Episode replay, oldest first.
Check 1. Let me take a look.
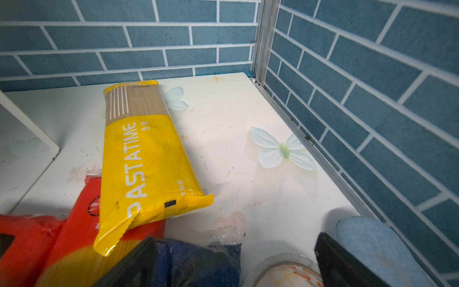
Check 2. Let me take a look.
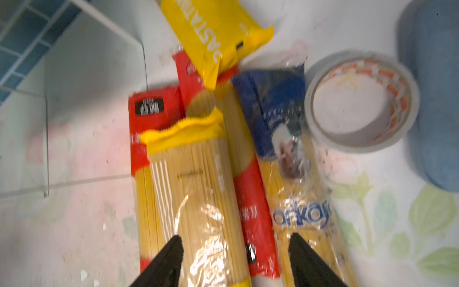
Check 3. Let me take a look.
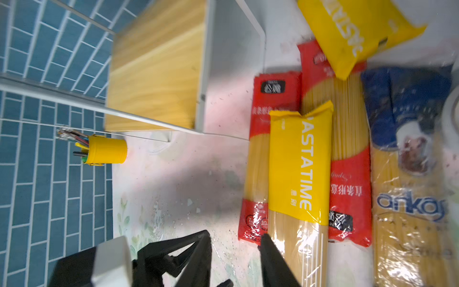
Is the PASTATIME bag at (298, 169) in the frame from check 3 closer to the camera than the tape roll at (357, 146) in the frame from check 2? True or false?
False.
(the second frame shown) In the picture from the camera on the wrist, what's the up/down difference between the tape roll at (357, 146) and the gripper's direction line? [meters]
0.019 m up.
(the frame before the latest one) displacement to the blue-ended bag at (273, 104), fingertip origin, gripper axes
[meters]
0.042 m right, then 0.051 m up, then 0.103 m forward.
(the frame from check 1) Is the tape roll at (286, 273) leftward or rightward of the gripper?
Right.
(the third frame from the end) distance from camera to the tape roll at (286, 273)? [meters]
0.144 m.
